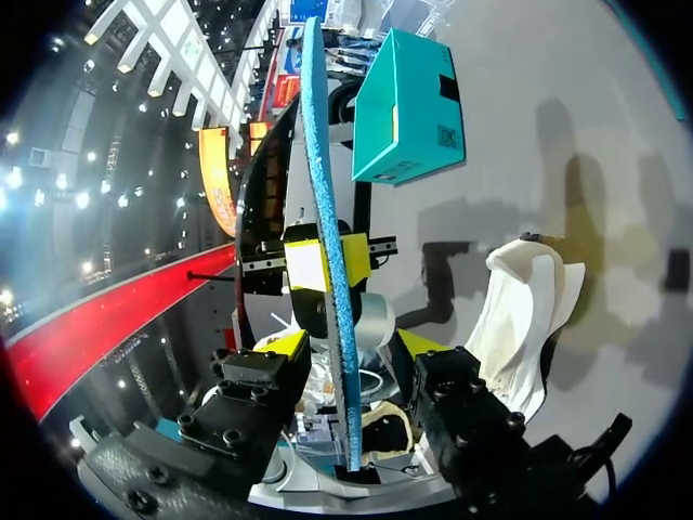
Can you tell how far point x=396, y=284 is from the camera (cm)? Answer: 69.3
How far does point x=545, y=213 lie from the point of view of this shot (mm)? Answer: 208
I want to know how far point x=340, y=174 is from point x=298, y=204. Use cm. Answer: 60.4
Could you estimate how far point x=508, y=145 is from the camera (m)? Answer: 0.257
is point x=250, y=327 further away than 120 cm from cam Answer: Yes.
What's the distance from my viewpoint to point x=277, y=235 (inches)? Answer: 105.1
